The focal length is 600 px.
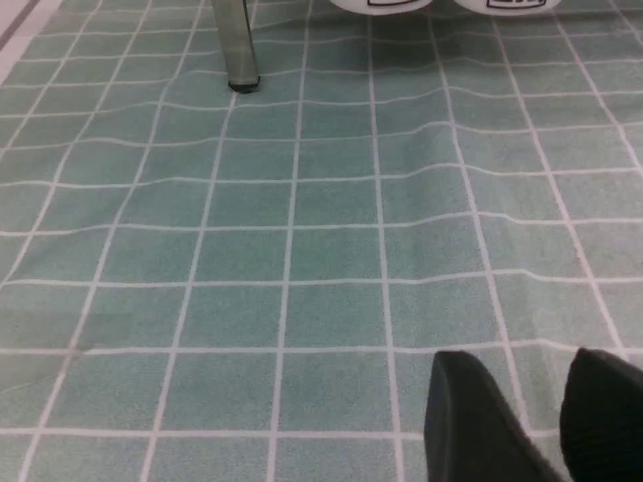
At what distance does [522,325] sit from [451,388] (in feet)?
0.597

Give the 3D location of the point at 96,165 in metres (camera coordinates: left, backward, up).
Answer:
(0.142, -0.376, 0.048)

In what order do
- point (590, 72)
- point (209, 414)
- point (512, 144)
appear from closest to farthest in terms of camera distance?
point (209, 414) → point (512, 144) → point (590, 72)

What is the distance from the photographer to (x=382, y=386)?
0.825 ft

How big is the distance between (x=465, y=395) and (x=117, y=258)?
0.828 feet

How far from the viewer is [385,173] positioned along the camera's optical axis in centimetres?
35.0

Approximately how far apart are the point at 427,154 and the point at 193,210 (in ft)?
0.457

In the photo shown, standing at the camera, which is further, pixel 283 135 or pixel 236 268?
pixel 283 135

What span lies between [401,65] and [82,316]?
0.276m

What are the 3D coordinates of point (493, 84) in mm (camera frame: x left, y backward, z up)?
(-112, -405, 103)

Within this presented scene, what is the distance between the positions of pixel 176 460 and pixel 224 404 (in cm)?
2.9

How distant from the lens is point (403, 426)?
0.784 ft

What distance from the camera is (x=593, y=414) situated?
0.106 meters

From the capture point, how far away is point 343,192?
1.117 ft

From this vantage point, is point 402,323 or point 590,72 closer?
point 402,323

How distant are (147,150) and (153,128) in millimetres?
26

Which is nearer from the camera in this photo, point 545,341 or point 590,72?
point 545,341

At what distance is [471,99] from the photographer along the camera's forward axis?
39.5 centimetres

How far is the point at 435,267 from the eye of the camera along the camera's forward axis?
296 mm

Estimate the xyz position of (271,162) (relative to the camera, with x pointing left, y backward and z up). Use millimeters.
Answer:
(30, -364, 48)

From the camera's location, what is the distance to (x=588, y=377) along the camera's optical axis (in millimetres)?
109

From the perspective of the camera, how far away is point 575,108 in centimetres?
37.9

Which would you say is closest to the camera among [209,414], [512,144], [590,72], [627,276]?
[209,414]
